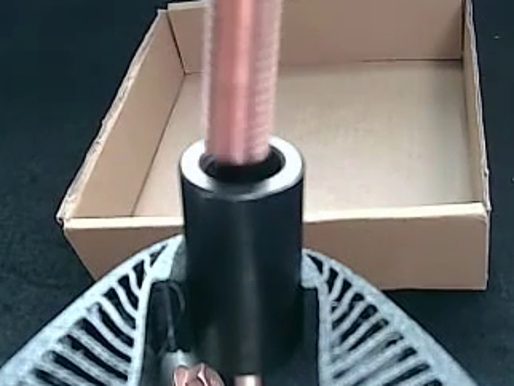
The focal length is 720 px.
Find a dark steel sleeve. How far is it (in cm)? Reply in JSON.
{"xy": [241, 209], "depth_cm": 10.3}
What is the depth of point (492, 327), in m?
0.260
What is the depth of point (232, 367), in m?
0.119
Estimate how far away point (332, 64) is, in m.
0.379
